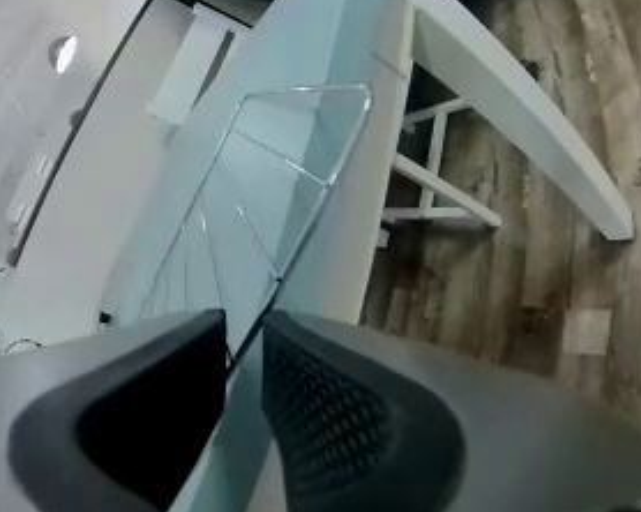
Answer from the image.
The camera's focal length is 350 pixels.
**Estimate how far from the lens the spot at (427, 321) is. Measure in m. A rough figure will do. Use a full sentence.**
From where the picture was taken, the spot at (427, 321) is about 0.94 m away.

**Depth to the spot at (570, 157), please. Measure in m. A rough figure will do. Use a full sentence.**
In this image, the depth of the spot at (570, 157) is roughly 0.36 m.

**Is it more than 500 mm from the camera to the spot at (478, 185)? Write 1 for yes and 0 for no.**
1

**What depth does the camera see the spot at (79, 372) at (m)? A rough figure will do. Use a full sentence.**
The camera is separated from the spot at (79, 372) by 0.07 m.

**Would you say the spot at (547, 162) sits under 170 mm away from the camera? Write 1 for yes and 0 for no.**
0

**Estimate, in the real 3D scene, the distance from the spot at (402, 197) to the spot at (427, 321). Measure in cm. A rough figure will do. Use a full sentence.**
The Euclidean distance from the spot at (402, 197) to the spot at (427, 321) measures 37 cm.

